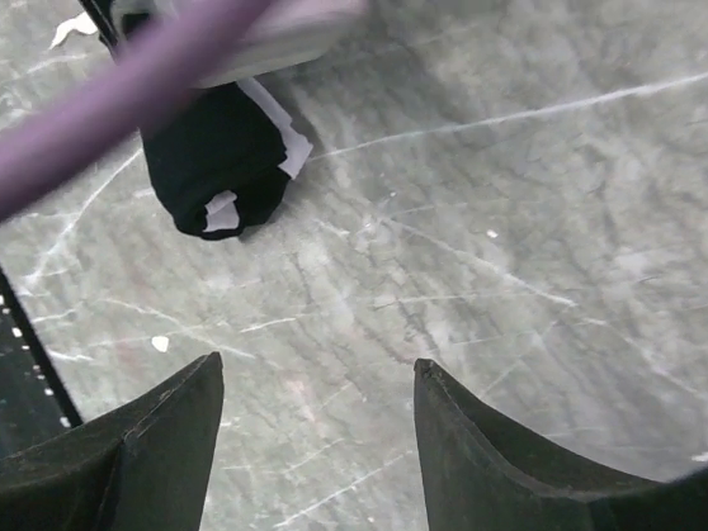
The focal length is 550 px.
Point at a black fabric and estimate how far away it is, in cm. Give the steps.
Location: (216, 155)
Opposite edges: (166, 209), (275, 125)
Apparent size = sqrt((275 - 166)**2 + (209 - 125)**2) = 138 px
Real size ~ 6.0 cm
Distance = focal length * real size / apparent size = 550 * 6.0 / 138 = 23.9 cm
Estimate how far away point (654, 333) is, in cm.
23.0
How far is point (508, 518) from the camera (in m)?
0.07
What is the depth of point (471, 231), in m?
0.25
